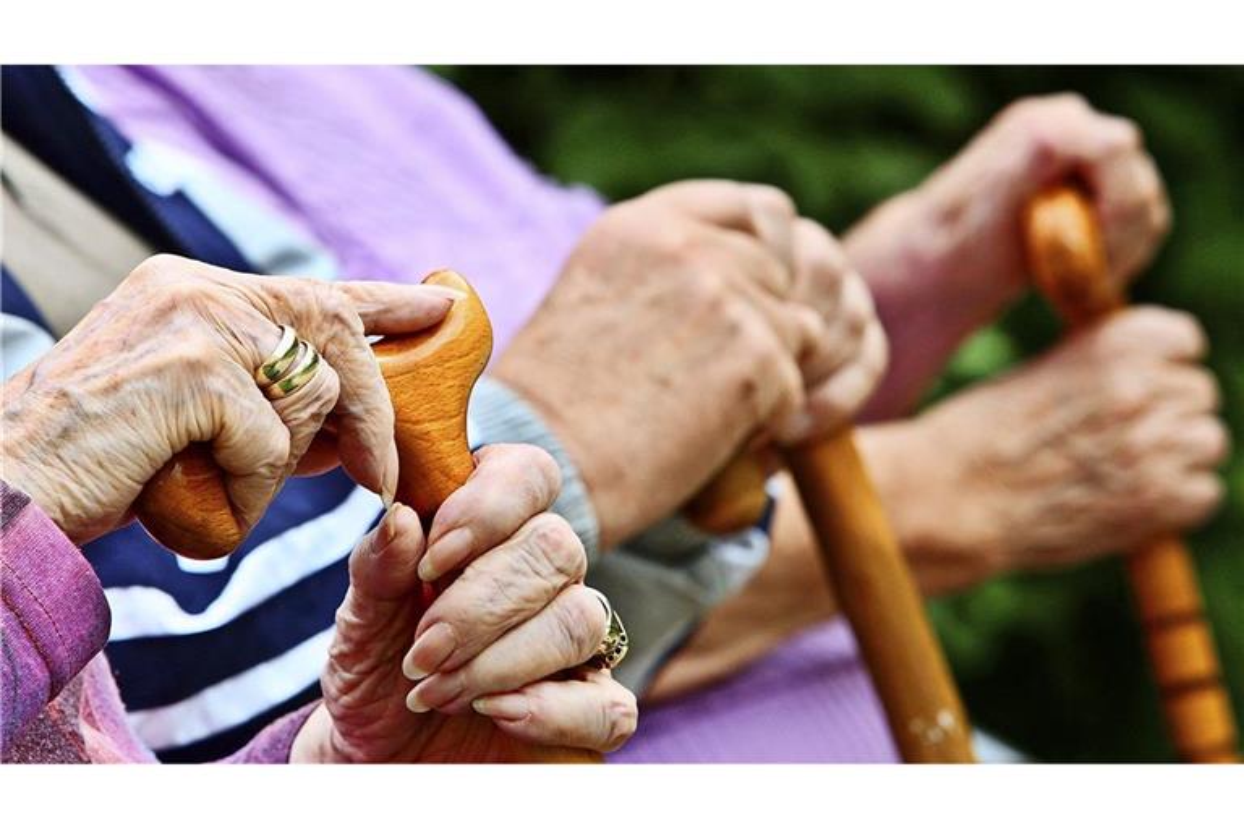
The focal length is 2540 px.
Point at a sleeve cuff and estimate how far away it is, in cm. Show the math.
Location: (532, 429)
Edges: (477, 384), (598, 554)
Apparent size = sqrt((598 - 477)**2 + (554 - 384)**2) = 209 px
Real size ~ 6.4 cm
Distance from the camera = focal length * real size / apparent size = 2540 * 6.4 / 209 = 77.8 cm
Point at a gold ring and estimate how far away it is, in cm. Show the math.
Location: (611, 638)
Edges: (603, 593), (611, 669)
Apparent size = sqrt((611 - 603)**2 + (669 - 593)**2) = 76 px
Real size ~ 1.9 cm
Distance from the camera = focal length * real size / apparent size = 2540 * 1.9 / 76 = 63.5 cm
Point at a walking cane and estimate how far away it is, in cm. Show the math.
Location: (1165, 554)
Edges: (1048, 190), (1214, 758)
Apparent size = sqrt((1214 - 1048)**2 + (758 - 190)**2) = 592 px
Real size ~ 24.4 cm
Distance from the camera = focal length * real size / apparent size = 2540 * 24.4 / 592 = 104.7 cm
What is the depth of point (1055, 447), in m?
1.115
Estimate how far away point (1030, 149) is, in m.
1.038
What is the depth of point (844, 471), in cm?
88.8
